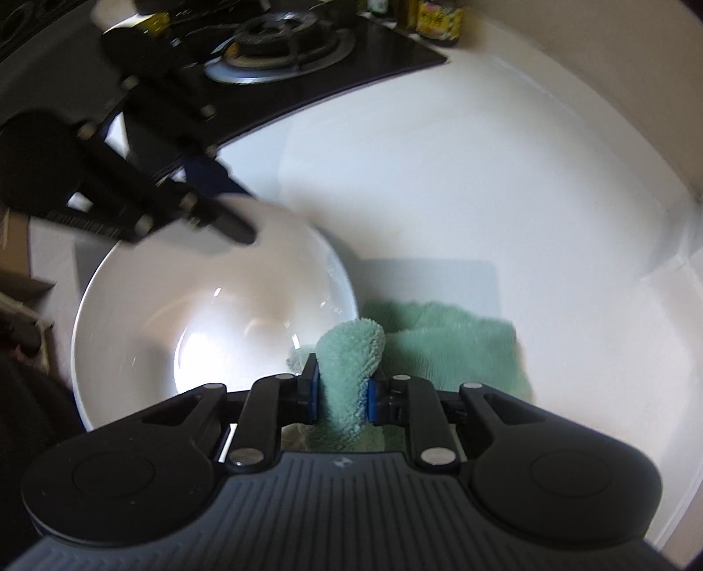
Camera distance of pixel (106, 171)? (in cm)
10.3
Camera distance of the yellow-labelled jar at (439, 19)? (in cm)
32.2
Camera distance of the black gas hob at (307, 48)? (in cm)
32.0
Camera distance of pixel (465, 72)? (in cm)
33.9
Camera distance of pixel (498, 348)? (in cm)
20.6
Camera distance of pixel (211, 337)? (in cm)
21.1
